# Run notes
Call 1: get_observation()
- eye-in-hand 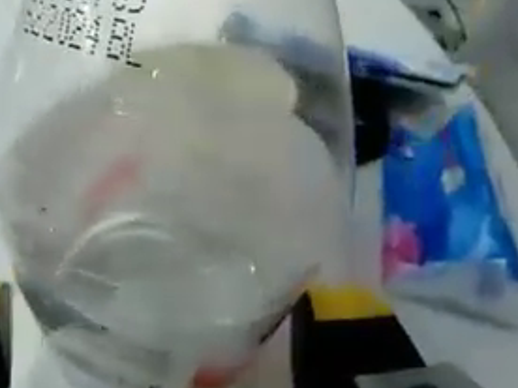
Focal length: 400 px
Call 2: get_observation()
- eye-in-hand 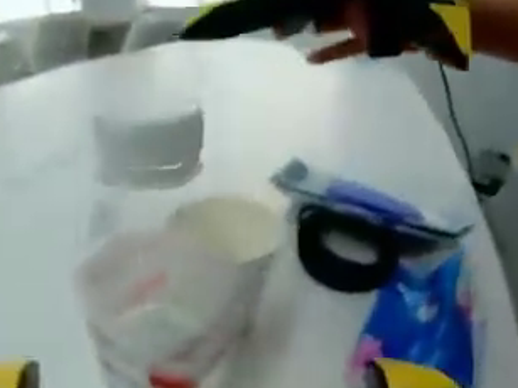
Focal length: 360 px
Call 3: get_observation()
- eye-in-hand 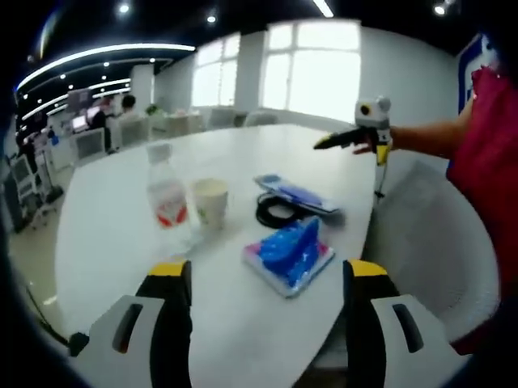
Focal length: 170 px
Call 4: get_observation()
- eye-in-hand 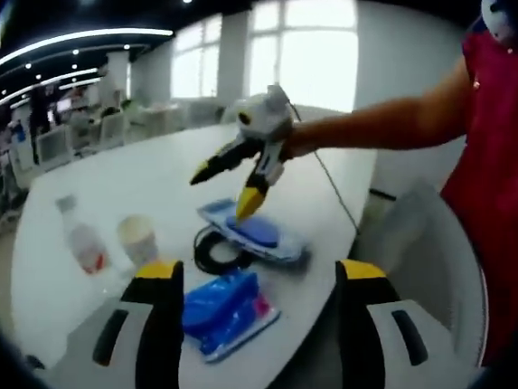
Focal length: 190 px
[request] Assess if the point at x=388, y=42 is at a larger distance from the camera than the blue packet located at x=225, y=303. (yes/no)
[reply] yes
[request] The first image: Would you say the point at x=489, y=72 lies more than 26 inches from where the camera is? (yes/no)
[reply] no
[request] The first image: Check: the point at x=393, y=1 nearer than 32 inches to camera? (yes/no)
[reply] yes
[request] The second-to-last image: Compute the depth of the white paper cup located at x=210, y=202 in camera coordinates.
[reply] The depth is 10.6 inches.
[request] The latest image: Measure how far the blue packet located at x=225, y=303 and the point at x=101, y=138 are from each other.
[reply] Best guess: 90.1 inches.
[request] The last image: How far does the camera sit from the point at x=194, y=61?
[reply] About 121.9 inches.
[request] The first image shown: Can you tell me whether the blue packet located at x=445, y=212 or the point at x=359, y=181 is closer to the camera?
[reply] The blue packet located at x=445, y=212, I think.
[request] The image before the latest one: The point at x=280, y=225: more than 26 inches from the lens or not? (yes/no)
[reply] no
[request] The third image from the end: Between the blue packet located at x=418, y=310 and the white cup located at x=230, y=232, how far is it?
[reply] Roughly 6.5 inches in a straight line.
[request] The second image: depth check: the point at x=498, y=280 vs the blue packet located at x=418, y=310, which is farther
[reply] Farther: the point at x=498, y=280
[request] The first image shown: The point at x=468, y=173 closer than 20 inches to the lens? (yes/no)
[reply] yes
